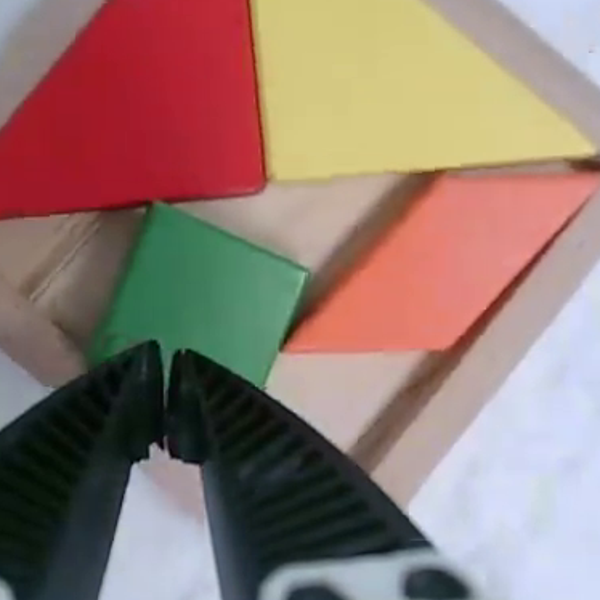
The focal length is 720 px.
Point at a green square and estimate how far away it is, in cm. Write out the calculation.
Location: (202, 294)
Edge pixels: (121, 278), (280, 346)
Size in the image = √((280 − 121)² + (346 − 278)²) = 173 px
Physical size ≈ 3.6 cm
Distance = focal length × physical size ÷ size in the image = 720 × 3.6 ÷ 173 = 15.0 cm
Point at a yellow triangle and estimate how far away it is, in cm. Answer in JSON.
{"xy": [371, 52], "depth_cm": 14.9}
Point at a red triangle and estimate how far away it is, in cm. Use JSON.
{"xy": [148, 98], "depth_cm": 14.9}
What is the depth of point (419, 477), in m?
0.15
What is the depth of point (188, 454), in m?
0.12
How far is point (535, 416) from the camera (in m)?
0.16
